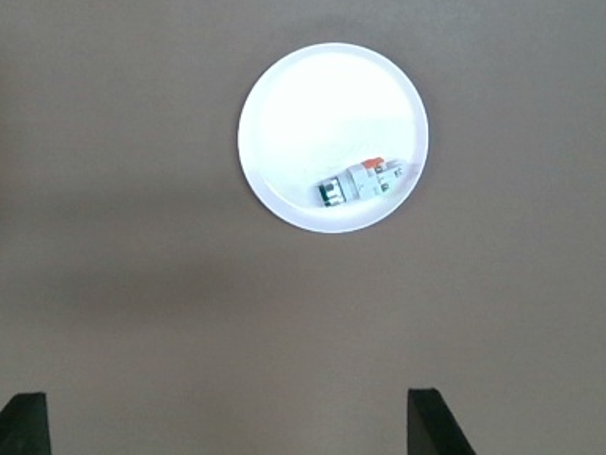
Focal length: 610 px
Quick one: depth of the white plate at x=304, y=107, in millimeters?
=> 594 mm.
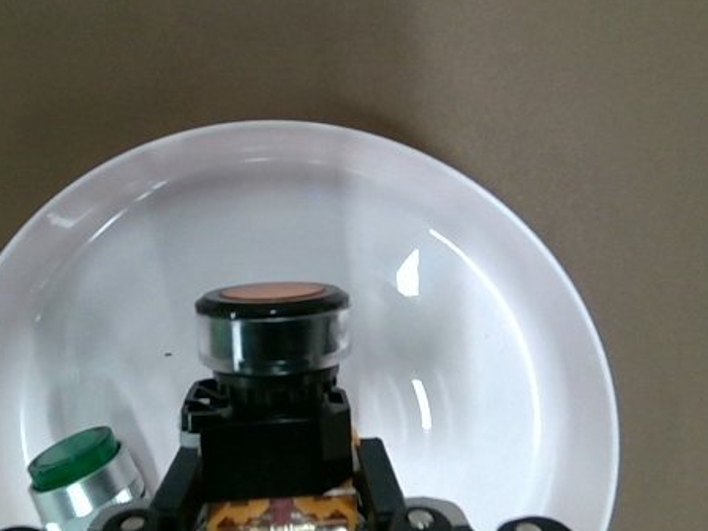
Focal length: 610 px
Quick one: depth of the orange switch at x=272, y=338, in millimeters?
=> 123 mm.
